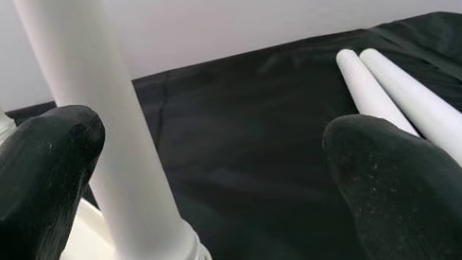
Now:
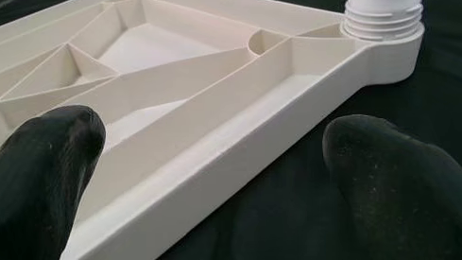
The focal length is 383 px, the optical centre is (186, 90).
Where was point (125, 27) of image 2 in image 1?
hidden
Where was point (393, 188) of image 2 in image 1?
on the gripper
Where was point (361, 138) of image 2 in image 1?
on the gripper
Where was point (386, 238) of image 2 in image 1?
on the gripper
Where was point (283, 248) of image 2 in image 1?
out of view
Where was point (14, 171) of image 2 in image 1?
on the gripper
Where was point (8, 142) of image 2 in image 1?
on the gripper
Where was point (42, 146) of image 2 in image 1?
on the gripper
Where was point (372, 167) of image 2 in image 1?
on the gripper
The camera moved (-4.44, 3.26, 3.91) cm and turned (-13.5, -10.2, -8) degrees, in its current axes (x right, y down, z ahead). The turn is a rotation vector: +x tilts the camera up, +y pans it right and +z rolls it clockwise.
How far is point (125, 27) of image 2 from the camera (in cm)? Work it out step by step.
Match in image 1: hidden, so can't triangulate
Estimated depth ≈ 46.1 cm
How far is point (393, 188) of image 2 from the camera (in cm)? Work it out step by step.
Match in image 1: it moves with the camera, so can't triangulate
Estimated depth ≈ 7.4 cm
